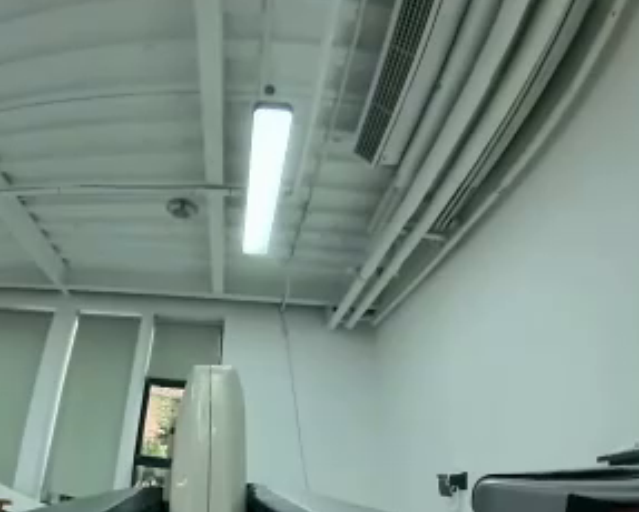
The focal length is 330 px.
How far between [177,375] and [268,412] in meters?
1.137

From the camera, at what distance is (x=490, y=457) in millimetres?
1942

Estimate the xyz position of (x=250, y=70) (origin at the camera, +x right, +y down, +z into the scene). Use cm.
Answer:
(-34.8, -112.3, 195.0)

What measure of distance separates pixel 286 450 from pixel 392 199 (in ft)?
8.302

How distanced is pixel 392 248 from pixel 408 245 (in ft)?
0.918

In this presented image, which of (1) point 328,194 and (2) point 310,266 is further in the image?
(2) point 310,266

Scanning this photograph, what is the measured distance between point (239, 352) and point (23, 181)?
2.782 meters

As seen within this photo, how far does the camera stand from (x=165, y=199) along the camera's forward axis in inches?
105.51

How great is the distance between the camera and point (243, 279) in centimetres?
382.2

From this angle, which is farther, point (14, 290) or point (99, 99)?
point (14, 290)

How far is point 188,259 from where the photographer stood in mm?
3420

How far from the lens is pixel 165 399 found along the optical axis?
3213mm

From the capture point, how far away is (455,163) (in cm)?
227.0

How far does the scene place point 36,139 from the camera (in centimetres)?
192.2

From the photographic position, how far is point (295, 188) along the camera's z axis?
8.379 ft

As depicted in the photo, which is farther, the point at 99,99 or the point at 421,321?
the point at 421,321

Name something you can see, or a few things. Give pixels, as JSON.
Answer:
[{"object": "remote control", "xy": [205, 426]}]

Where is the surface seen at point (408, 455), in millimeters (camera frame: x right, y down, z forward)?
(890, 1706, 2782)
